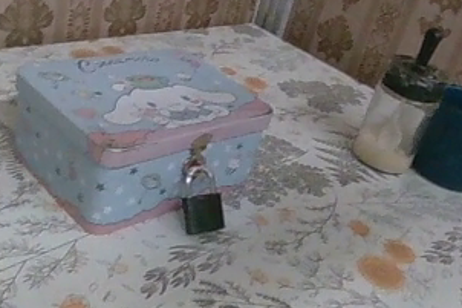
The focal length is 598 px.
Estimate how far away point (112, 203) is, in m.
0.417
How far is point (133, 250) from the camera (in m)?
0.423
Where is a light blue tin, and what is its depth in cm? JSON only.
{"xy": [143, 134], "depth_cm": 41.5}
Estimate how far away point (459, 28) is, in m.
0.792
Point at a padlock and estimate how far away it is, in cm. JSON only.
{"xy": [202, 203], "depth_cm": 45.2}
